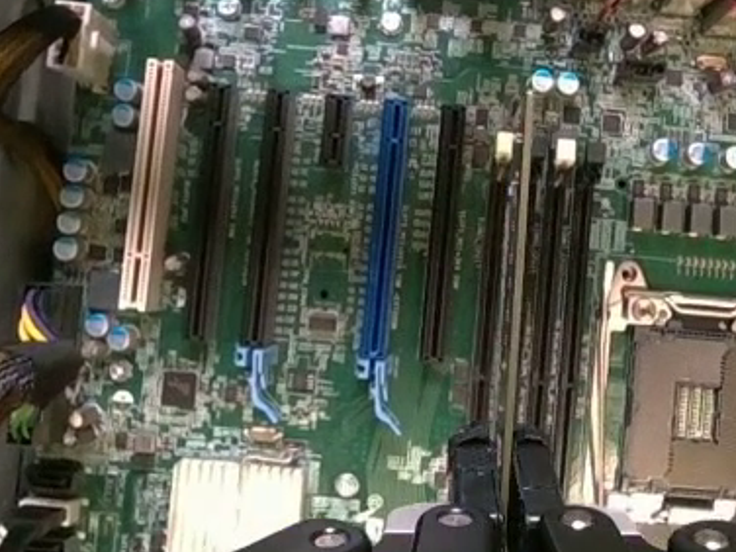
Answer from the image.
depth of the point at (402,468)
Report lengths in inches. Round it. About 11in from the camera.
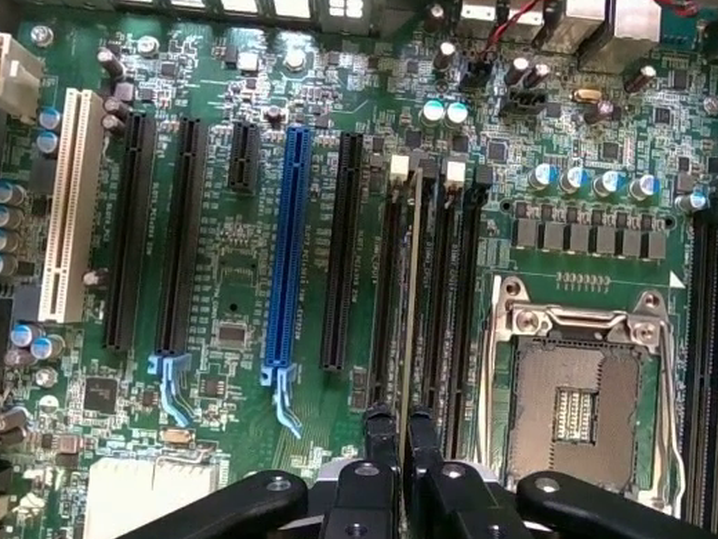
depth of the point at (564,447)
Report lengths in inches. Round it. About 8in from the camera.
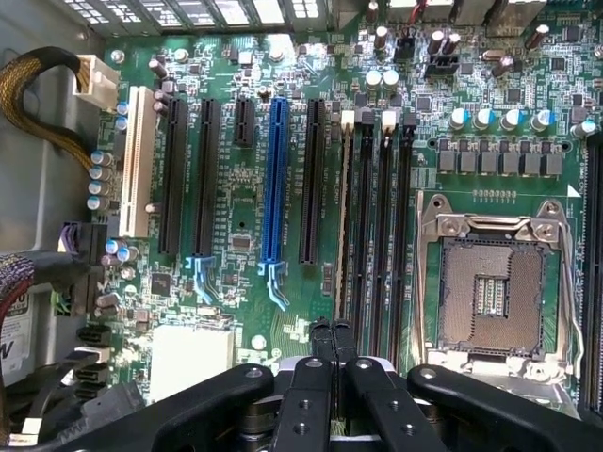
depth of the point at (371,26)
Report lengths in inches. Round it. About 8in from the camera.
